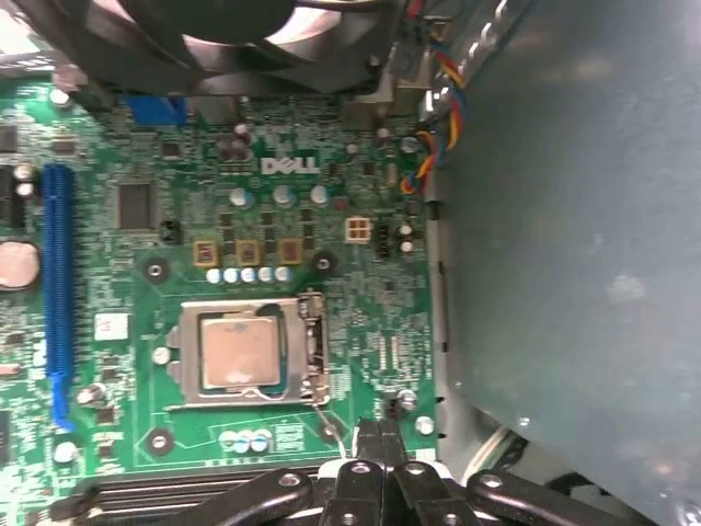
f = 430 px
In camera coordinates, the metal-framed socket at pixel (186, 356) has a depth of 18.9 centimetres.
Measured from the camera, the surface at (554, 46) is 11.2 centimetres away.
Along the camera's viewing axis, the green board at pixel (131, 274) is 19.2 centimetres out.
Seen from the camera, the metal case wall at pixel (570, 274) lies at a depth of 10.9 centimetres.
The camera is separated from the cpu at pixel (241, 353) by 18.8 centimetres.
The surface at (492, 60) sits 14.9 centimetres from the camera.
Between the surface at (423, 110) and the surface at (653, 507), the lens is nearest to the surface at (653, 507).
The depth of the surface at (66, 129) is 19.2 centimetres.
